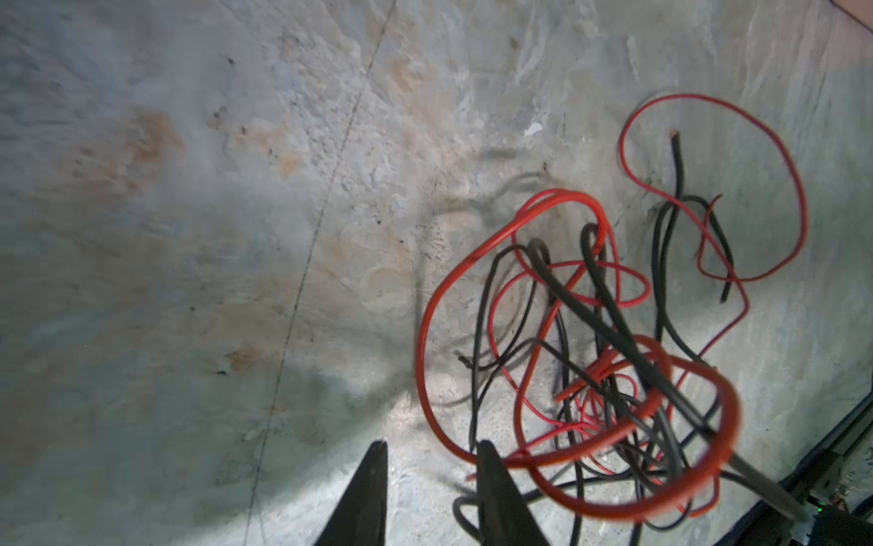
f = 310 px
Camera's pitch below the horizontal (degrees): 64
